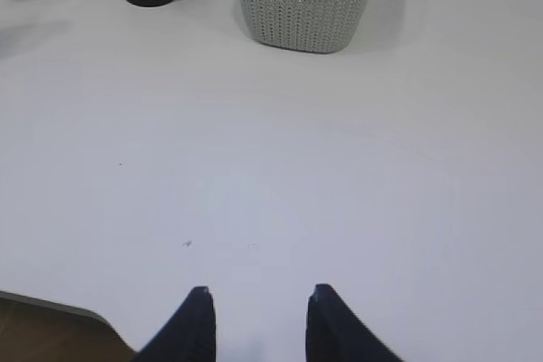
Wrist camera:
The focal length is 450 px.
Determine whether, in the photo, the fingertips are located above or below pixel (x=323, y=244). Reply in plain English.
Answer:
In the photo, the fingertips are below pixel (x=323, y=244).
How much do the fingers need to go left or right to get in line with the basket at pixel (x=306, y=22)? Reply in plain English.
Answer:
From here, 6.2 cm to the right.
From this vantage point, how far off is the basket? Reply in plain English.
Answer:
Somewhere near 49.9 cm.
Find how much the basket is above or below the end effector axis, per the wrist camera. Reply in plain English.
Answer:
4.8 cm up.
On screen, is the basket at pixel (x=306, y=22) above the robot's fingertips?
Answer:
Yes.
